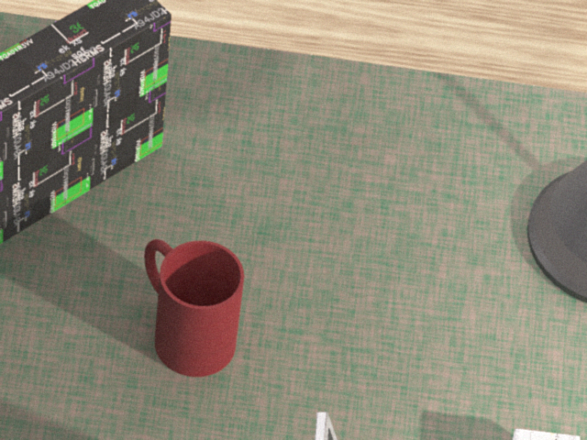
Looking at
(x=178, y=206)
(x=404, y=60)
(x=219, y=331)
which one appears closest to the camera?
(x=219, y=331)

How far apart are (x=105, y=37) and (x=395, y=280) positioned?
13.35 inches

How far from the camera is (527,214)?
2.439 metres

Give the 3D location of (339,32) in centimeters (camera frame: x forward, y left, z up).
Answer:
(372.2, -6.4, 25.8)

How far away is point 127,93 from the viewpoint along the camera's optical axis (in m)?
2.341

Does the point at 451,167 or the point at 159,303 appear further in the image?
the point at 451,167

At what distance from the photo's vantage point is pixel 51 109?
89.53 inches

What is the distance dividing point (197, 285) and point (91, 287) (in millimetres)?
101

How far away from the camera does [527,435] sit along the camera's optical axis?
2226mm

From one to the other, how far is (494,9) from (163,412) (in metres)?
1.609

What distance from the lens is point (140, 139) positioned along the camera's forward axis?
2.414 metres

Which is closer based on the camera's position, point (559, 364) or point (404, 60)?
point (559, 364)

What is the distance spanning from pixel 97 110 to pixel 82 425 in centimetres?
27.4

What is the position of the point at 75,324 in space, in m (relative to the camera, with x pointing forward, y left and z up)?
(2.325, 0.187, -0.090)

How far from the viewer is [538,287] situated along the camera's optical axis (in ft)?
7.844

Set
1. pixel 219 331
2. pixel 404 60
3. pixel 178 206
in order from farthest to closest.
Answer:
pixel 404 60, pixel 178 206, pixel 219 331

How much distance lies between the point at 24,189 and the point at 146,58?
155mm

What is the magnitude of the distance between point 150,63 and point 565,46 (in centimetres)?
149.7

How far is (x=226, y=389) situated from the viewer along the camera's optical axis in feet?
7.542

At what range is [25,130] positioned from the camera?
2268mm

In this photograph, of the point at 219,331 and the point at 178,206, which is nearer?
the point at 219,331

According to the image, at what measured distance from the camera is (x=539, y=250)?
239.4 cm

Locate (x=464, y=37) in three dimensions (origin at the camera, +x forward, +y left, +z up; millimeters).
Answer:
(3737, -236, 253)
